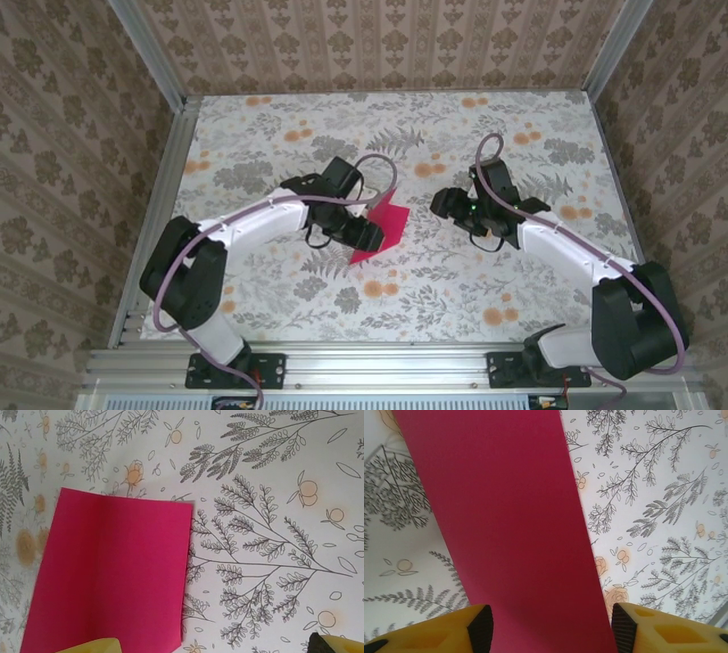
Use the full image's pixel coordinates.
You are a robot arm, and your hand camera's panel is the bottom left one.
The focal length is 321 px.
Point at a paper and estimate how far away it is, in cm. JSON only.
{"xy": [108, 570], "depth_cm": 24.5}
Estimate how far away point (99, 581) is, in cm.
24.7
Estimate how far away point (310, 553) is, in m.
0.172
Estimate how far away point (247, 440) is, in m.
0.189
